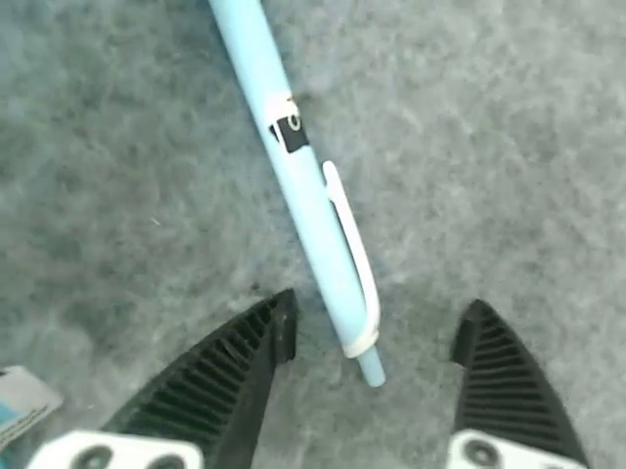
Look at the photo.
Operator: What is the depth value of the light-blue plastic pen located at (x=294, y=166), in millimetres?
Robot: The camera is 116 mm from the light-blue plastic pen located at (x=294, y=166).
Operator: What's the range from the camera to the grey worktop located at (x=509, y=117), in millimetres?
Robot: 133 mm from the camera.
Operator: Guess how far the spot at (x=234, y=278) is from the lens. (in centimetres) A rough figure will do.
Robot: Estimated at 13 cm.
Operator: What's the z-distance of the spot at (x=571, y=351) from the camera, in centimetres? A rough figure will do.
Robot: I'd estimate 14 cm.
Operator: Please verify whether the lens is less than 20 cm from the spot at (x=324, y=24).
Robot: Yes.
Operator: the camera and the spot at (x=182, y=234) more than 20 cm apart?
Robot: No.
